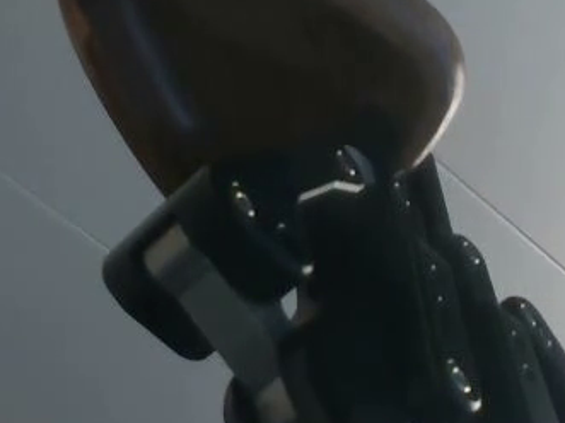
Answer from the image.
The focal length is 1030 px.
What depth would a depth sensor at the camera report for the spot at column 468, row 132, in m? Just the number.
1.31
Which lies at the greater depth: the spot at column 217, row 413 or the spot at column 560, row 118?
spot at column 217, row 413
How far is the spot at column 127, row 372 from where the picture was taken, in m? Just the number.
1.49
Tell me how far into the scene the spot at column 458, row 207 sits, measured from the camera. Use m. Just the number.
1.36
